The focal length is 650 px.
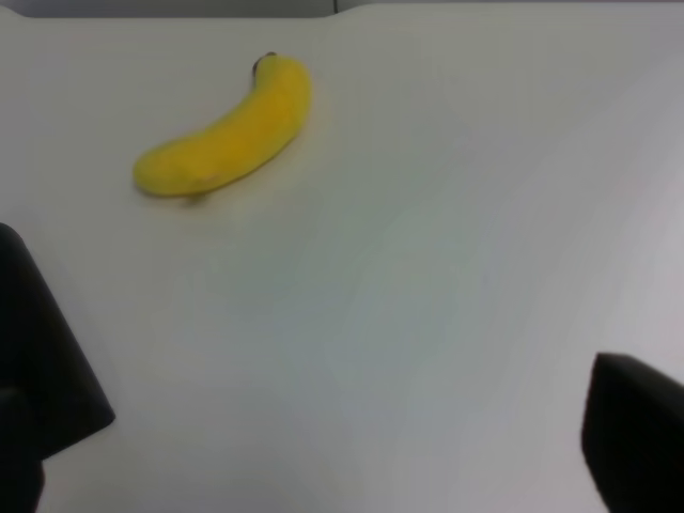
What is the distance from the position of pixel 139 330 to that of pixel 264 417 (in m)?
0.107

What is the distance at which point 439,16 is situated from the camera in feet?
2.019

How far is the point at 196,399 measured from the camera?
1.312 ft

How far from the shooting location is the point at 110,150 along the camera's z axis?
1.740 feet

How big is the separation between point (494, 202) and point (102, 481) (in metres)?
0.313

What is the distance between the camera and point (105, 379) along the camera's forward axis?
0.411 m

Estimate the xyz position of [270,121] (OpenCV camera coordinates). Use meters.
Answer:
(-0.060, -0.116, 0.510)

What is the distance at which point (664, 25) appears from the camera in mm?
580

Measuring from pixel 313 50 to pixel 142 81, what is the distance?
0.153 meters

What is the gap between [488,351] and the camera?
405mm

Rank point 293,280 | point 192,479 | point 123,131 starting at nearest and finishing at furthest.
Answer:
point 192,479, point 293,280, point 123,131

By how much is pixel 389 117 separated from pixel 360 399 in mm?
248

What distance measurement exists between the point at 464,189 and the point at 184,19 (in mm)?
338

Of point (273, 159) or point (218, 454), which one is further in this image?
point (273, 159)

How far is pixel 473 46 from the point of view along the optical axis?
22.88 inches

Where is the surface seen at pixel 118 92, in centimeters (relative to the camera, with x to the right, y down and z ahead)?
(-19.9, -15.4, 57.1)

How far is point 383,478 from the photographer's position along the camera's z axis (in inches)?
14.37

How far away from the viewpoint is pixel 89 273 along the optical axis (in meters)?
0.460

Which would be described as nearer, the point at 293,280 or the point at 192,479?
the point at 192,479

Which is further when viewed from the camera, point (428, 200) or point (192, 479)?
point (428, 200)

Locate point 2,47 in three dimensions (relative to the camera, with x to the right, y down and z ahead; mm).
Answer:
(-322, -208, 616)

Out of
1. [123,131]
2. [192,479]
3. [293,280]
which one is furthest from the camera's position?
[123,131]

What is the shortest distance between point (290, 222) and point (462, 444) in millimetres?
199
